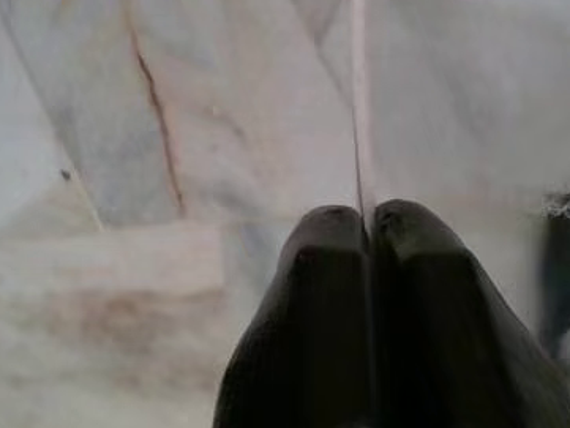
1. Depth estimate for the spot at (155, 376), please.
(1) 16 in
(2) 9 in
(3) 29 in
(4) 51 in
(3) 29 in
2. Find the distance between the spot at (232, 37) and the camera.
(1) 27 in
(2) 13 in
(1) 27 in
3. Find the distance between the spot at (286, 109) and the camera.
(1) 12 in
(2) 27 in
(3) 58 in
(4) 126 in
(2) 27 in
4. Quick check: how far is the spot at (480, 84) from the spot at (286, 109)?
(1) 4 in
(2) 8 in
(2) 8 in
